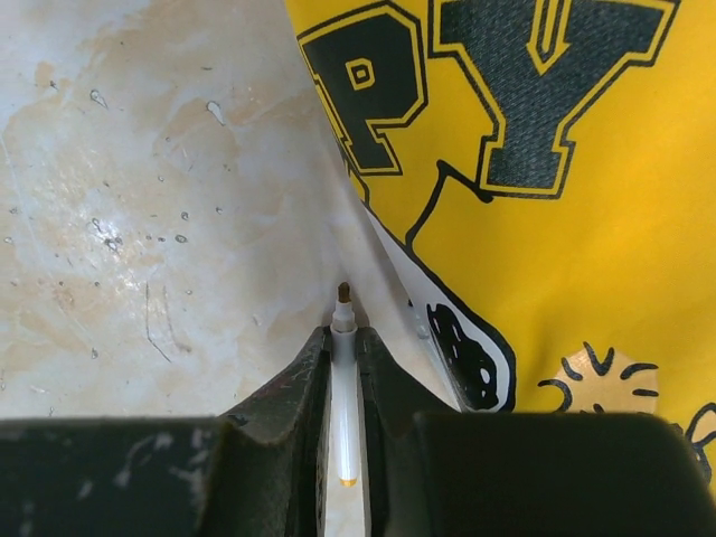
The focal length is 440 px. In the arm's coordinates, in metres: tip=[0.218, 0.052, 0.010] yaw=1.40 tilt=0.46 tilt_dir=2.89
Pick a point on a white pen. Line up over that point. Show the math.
White pen: at (344, 368)
Where the gripper would land: (346, 330)
Error right in the image ~ -0.001 m
Error up in the image ~ -0.010 m
Image right, in the arm's axes = (cos(yaw), sin(yaw)) = (cos(1.40), sin(1.40)) = (0.170, 0.985)
Image up, in the arm's axes = (-sin(yaw), cos(yaw)) = (-0.985, 0.170)
Move = error right * image right + error up * image up = -0.001 * (0.170, 0.985) + (-0.010) * (-0.985, 0.170) = (0.010, -0.003) m
Goal = tip + move = (0.218, 0.052) + (0.010, -0.003) = (0.228, 0.049) m
Distance to move = sqrt(0.010**2 + (-0.003)**2) = 0.010 m
Lined up already (within 0.02 m)? 0.010 < 0.02, so yes
